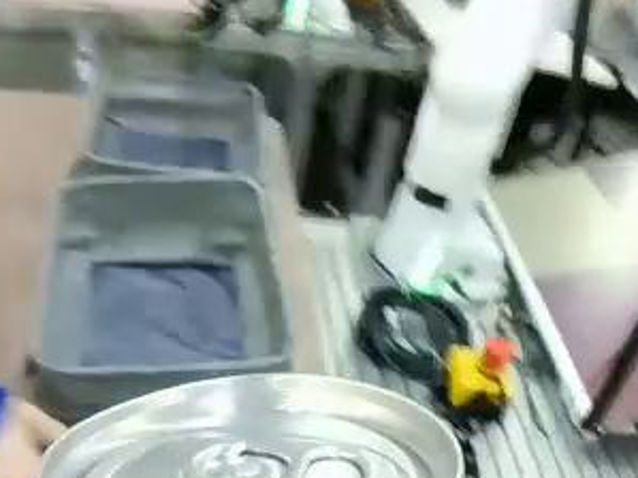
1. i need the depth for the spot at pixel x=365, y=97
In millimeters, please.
Approximately 2621 millimeters.
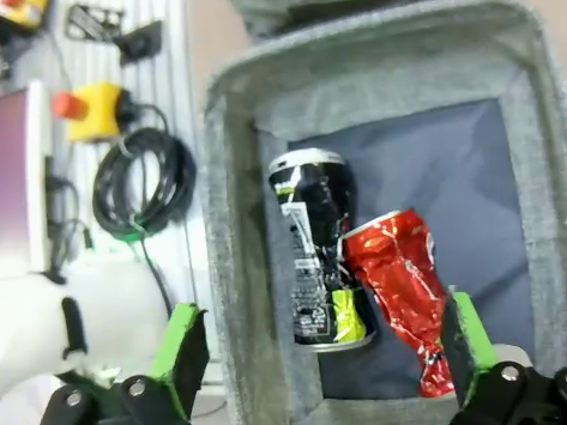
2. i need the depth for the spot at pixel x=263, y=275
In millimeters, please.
Approximately 321 millimeters.
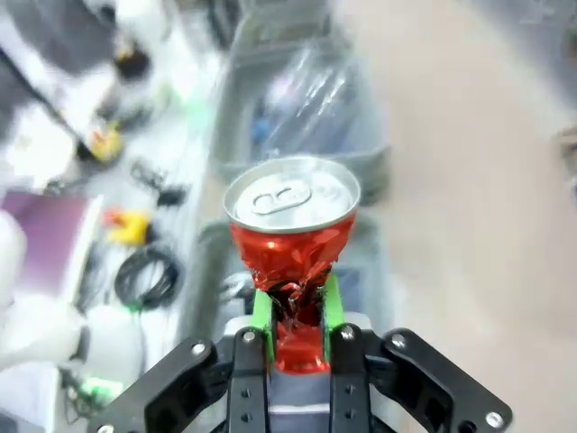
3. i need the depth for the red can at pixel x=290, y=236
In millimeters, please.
Approximately 108 millimeters.
